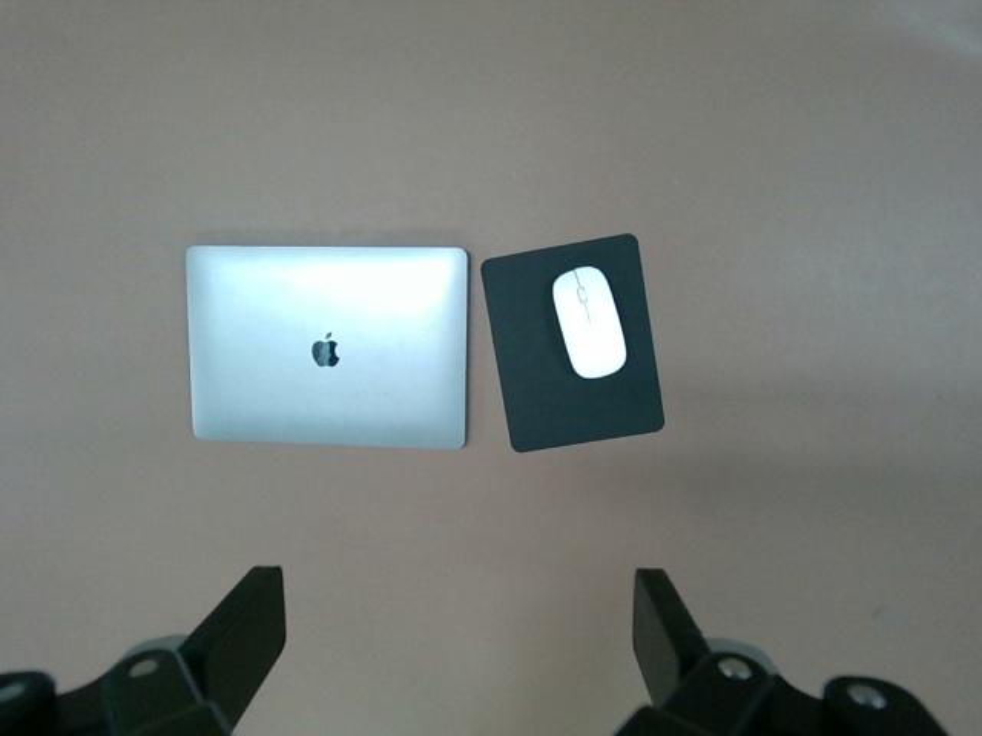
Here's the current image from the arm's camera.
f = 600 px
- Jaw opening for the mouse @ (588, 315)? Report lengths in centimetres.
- 5.7 cm
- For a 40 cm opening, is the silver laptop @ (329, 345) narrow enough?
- Yes
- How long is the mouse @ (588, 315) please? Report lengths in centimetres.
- 11.3 cm
